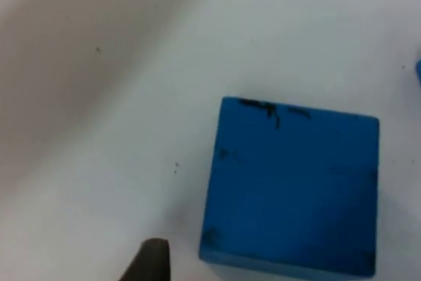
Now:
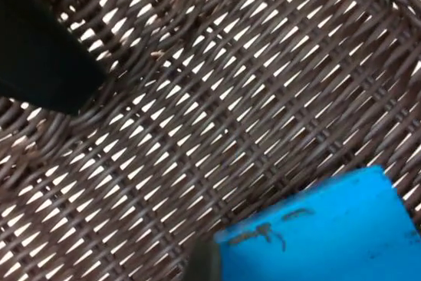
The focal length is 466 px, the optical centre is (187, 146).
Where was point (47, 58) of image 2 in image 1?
out of view
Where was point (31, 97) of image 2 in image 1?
out of view
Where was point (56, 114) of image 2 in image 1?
out of view
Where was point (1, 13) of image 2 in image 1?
out of view
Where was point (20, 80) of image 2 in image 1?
out of view
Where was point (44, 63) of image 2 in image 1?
out of view
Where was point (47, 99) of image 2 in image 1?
out of view
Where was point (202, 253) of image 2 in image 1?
on the gripper
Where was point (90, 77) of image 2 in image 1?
out of view
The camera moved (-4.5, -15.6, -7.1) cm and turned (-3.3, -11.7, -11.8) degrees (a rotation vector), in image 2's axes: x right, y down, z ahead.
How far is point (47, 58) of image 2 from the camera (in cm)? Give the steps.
Match in image 1: out of view, so can't triangulate
Depth ≈ 15.2 cm
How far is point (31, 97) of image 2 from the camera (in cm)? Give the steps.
Match in image 1: out of view, so can't triangulate
Depth ≈ 15.5 cm
